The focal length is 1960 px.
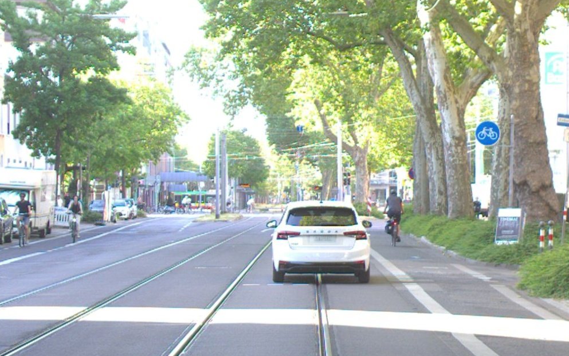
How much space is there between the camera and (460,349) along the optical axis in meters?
19.9

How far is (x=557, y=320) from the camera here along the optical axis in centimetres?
2529

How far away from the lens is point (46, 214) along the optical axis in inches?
2625

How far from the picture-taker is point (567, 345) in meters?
21.5

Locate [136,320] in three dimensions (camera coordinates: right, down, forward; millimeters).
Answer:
(-1787, 1704, 23674)

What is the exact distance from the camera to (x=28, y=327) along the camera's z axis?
73.8 ft

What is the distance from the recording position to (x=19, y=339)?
20529 millimetres

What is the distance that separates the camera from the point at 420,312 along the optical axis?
2598cm

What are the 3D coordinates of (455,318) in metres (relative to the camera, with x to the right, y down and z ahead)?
(2.17, 1.77, 24.85)

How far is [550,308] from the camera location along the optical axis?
2811 cm

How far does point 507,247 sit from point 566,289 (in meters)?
14.3

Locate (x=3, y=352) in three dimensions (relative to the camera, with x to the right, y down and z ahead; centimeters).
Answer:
(-273, 168, 1906)

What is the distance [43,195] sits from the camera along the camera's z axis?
218 ft
